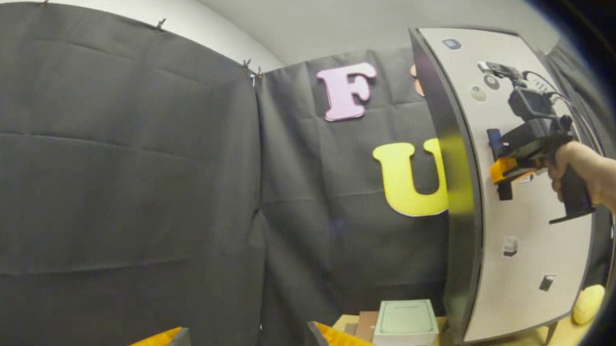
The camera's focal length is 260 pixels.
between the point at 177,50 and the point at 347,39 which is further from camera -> The point at 347,39
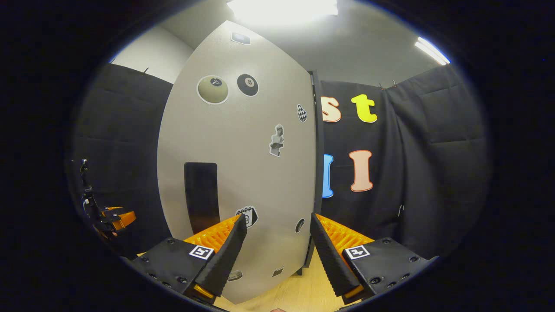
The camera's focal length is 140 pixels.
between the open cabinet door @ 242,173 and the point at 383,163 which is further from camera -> The point at 383,163
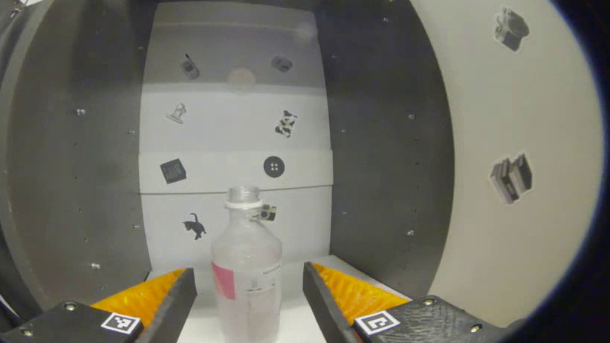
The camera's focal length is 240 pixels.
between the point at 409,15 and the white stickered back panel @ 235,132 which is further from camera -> The white stickered back panel @ 235,132
